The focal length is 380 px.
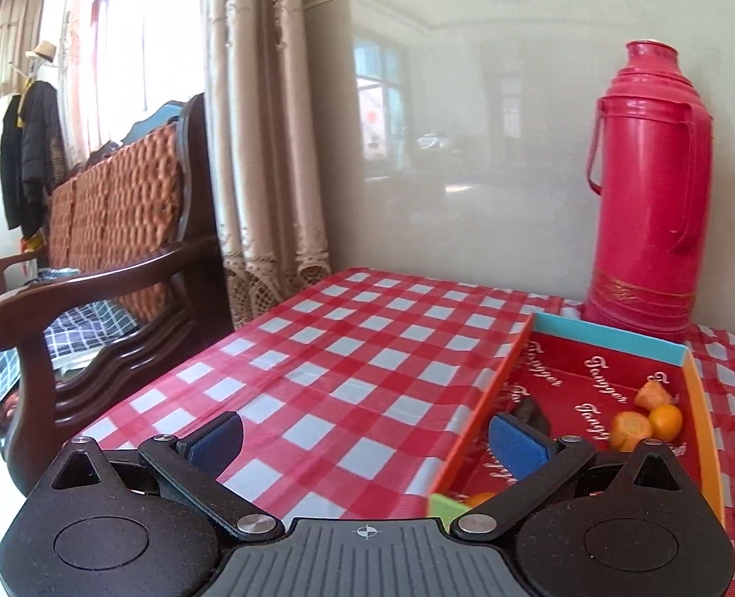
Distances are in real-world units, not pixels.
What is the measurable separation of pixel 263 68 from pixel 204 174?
253 mm

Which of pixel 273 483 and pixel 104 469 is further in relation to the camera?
pixel 273 483

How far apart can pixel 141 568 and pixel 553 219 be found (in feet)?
1.843

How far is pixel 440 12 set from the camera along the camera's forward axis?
45.4cm

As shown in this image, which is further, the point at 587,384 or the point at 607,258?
the point at 607,258

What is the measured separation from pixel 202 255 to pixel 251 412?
48.0 cm

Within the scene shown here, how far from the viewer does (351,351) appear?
1.283ft

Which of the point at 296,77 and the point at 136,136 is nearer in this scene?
the point at 296,77

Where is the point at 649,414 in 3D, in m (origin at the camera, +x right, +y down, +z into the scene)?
(0.242, 0.094, 0.244)

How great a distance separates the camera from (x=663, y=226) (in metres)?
0.288

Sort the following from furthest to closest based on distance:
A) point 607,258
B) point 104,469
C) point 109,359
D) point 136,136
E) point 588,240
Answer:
point 136,136 → point 109,359 → point 588,240 → point 607,258 → point 104,469

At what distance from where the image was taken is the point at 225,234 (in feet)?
2.047

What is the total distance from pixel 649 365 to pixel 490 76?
1.428ft

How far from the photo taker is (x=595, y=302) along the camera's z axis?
39.1 centimetres

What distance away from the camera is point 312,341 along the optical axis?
1.362ft

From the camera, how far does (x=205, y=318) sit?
72.7 centimetres

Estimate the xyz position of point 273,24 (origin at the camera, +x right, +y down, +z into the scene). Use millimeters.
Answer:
(-161, -478, 511)

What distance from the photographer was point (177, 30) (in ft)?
2.867

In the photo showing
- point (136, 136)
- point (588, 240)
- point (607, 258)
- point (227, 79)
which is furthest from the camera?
point (136, 136)

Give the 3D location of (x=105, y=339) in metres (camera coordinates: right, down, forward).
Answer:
(-0.584, 0.081, 0.690)

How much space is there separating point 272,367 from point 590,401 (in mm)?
305

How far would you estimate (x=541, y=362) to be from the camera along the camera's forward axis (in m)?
0.335

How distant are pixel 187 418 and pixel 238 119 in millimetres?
469
